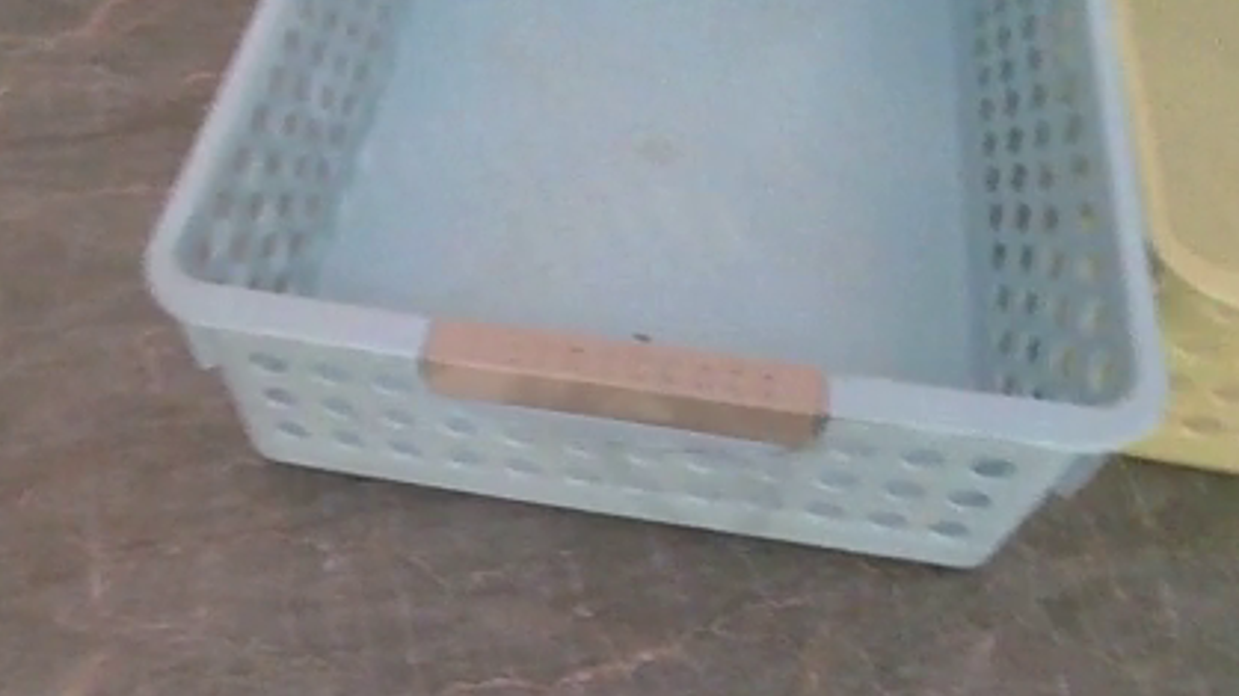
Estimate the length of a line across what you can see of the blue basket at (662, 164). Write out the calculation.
Real size ≈ 20.9 cm
Edge pixels: (252, 22), (1129, 153)
Size in pixels = √((1129 − 252)² + (153 − 22)²) = 887 px
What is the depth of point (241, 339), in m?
0.259
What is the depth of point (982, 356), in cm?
32.0
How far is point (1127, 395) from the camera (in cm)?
22.5
